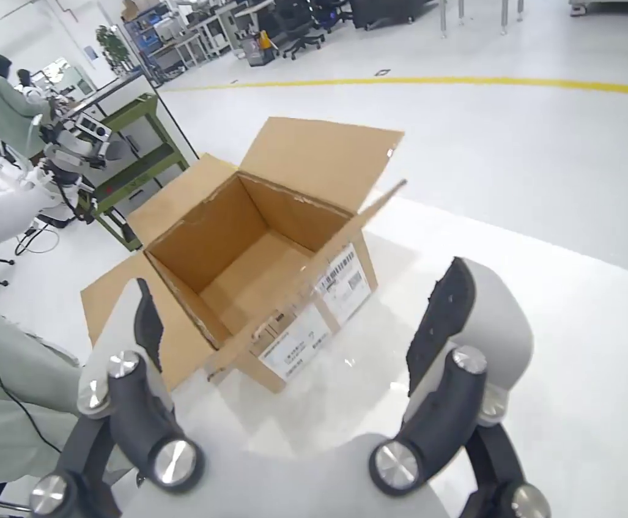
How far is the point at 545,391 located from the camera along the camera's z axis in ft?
1.04

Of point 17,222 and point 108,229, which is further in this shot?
point 108,229

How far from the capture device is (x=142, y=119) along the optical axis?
1.66 metres

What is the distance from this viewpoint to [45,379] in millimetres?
649

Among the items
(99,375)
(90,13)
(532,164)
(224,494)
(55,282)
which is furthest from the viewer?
(90,13)

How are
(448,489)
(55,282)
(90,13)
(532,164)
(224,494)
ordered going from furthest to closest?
(90,13)
(55,282)
(532,164)
(448,489)
(224,494)

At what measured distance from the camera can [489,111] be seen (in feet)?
5.57

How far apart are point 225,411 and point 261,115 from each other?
2924mm

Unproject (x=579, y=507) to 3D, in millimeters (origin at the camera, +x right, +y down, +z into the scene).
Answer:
(254, 236, 249)

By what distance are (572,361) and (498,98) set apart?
1.97 metres

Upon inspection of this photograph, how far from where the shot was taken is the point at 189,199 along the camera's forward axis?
0.55m

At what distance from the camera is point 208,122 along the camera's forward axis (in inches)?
125.15

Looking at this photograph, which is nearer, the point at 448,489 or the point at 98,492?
the point at 98,492

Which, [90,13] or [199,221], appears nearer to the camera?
[199,221]

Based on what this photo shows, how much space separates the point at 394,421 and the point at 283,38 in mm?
4748

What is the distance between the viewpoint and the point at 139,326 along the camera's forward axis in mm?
88

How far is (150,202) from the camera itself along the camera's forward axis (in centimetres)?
56.8

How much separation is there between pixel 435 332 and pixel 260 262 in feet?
1.76

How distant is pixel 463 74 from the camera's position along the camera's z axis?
2064mm

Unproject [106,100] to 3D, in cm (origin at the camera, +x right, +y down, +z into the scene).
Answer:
(-121.2, -92.5, 156.2)

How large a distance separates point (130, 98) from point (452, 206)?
6.174ft

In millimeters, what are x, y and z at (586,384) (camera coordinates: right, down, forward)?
(301, 138, 308)

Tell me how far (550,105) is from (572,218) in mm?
868
